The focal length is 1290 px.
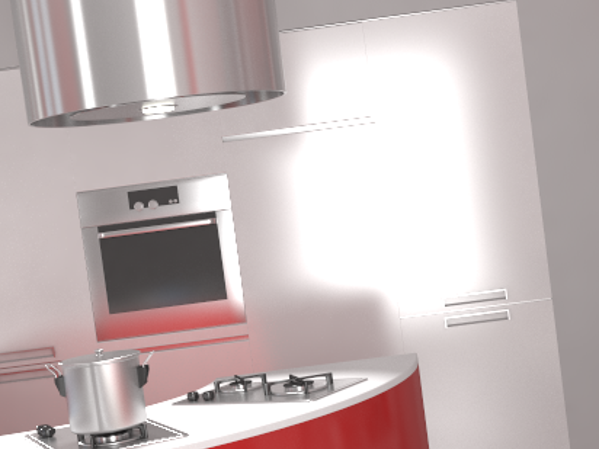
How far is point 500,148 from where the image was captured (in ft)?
16.5

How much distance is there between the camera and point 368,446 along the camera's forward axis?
10.6 feet

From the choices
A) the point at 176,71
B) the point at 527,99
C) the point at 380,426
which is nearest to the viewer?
the point at 176,71

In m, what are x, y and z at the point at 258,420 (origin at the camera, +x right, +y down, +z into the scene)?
(-0.10, 0.46, 3.03)

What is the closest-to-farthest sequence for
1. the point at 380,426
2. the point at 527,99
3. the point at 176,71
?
the point at 176,71
the point at 380,426
the point at 527,99

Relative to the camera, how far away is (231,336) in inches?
200

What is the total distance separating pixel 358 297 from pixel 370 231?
0.26 meters

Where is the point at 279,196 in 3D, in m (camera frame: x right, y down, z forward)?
(-0.08, -0.11, 5.06)

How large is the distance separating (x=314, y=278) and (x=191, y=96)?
6.96 ft

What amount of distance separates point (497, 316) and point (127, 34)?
2575mm

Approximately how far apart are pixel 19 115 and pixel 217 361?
124 centimetres

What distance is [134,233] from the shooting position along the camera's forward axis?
5037 mm

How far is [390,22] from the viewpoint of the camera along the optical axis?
5.03 meters

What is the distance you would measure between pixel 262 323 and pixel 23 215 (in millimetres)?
1032

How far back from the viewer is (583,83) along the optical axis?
502 cm

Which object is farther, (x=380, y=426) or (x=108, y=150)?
(x=108, y=150)

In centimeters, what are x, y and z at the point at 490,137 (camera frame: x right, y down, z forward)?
(74, -34, 503)

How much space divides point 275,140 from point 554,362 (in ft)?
4.59

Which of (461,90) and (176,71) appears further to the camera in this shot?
(461,90)

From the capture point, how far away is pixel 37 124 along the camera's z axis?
326cm

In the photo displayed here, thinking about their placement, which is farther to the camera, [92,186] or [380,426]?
[92,186]

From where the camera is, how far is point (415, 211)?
199 inches

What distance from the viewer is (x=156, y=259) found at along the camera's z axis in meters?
5.08
